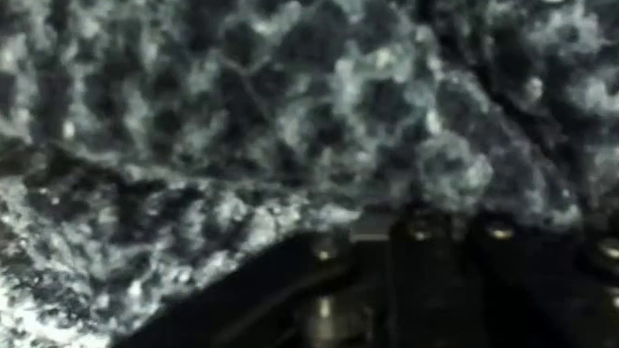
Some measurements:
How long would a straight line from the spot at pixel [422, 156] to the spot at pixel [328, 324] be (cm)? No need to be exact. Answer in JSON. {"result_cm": 4}
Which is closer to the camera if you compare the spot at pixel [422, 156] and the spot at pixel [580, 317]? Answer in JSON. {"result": "spot at pixel [580, 317]"}
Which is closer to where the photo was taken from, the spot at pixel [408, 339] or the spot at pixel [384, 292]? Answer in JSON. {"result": "spot at pixel [408, 339]"}
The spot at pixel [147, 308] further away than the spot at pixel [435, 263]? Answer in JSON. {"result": true}
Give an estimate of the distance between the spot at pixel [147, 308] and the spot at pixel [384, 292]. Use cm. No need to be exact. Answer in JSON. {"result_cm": 10}
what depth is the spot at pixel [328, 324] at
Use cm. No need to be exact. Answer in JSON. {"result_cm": 12}
